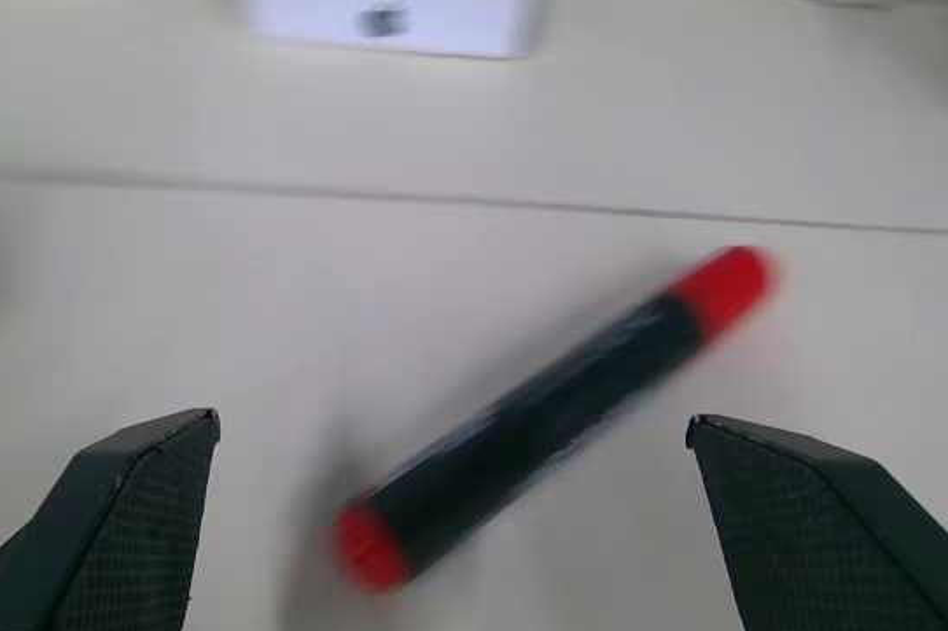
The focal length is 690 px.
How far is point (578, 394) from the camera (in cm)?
14.6
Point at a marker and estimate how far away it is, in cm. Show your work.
Position in the image: (557, 415)
Edge pixels: (529, 378), (580, 445)
Size in pixels = sqrt((580 - 529)^2 + (445 - 378)^2) = 84 px
Real size ≈ 1.8 cm
Distance from the camera = focal length * real size / size in pixels = 690 * 1.8 / 84 = 14.8 cm
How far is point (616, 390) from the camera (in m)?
0.149
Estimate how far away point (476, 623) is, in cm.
12.6
